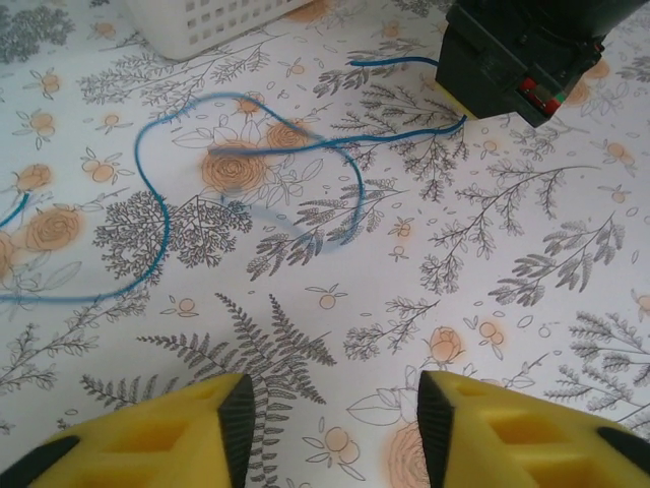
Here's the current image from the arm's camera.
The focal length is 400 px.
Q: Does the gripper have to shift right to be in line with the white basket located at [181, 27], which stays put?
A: no
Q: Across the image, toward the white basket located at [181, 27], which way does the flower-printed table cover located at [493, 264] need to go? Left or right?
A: left
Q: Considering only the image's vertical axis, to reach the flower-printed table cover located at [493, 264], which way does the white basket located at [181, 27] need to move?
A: down
